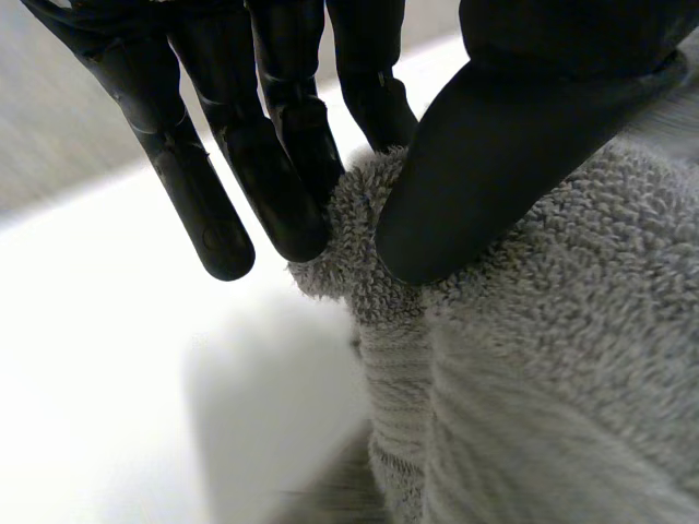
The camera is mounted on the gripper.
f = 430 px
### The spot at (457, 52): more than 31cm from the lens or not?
yes

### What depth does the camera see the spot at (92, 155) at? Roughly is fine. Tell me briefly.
Seen from the camera, the spot at (92, 155) lies at a depth of 54cm.

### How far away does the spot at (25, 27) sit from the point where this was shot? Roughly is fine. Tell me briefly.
The camera sees the spot at (25, 27) at a depth of 46cm.

